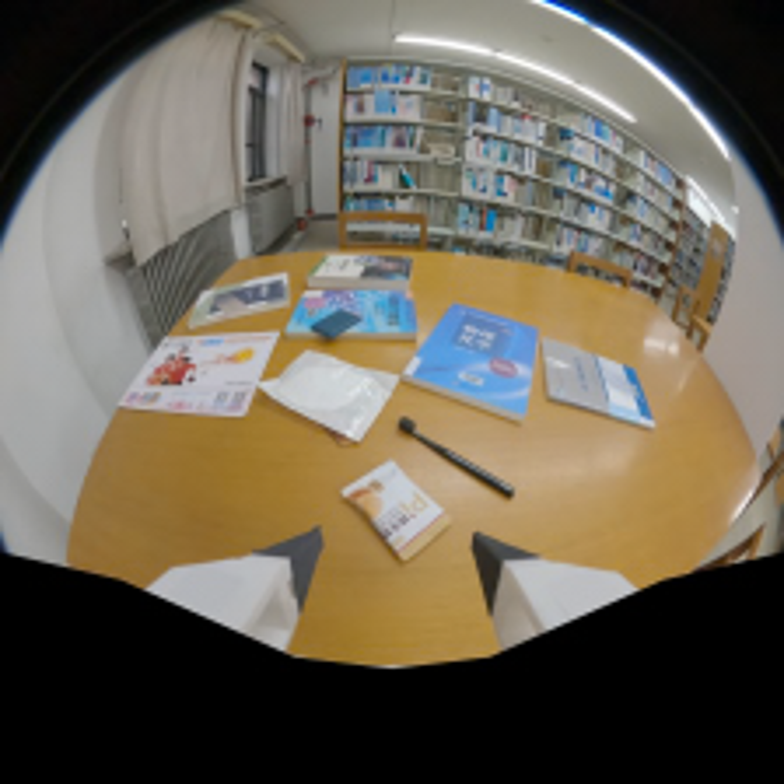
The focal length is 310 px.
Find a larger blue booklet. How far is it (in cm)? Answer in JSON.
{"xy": [474, 358], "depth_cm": 52.5}
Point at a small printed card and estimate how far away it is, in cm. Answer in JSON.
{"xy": [407, 519], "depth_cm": 31.9}
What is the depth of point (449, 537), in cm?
31.3
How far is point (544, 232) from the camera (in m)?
2.381
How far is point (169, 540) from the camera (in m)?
0.271
